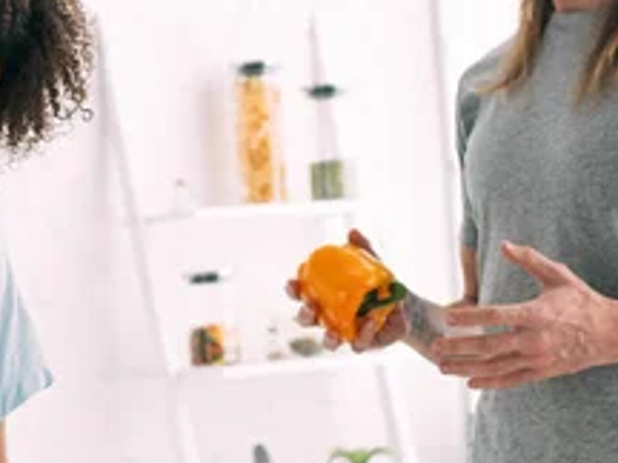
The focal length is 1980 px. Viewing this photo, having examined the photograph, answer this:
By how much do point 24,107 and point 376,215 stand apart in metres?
2.70

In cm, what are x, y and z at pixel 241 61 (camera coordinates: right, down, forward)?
(-15, -38, 441)

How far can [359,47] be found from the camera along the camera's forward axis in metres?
4.62

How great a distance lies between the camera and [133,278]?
4.21 meters

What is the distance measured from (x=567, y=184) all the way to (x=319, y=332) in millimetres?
2158

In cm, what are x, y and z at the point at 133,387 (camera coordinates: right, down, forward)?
(-37, 33, 420)

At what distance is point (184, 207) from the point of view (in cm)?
411

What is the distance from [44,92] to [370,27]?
271 centimetres

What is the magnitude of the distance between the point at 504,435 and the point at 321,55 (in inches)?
90.2

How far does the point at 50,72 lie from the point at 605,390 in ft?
2.24

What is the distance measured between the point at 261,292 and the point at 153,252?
296 mm

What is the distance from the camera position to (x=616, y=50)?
219 centimetres

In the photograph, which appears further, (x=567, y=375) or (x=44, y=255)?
(x=44, y=255)

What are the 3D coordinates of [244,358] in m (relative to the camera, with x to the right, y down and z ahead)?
(-0.14, 0.28, 4.31)

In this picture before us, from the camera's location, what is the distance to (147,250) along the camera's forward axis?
4089 millimetres

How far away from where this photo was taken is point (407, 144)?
469 cm

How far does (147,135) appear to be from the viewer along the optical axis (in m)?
4.27

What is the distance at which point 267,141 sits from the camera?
4.26m

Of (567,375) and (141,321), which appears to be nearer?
(567,375)

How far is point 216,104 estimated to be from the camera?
4362mm
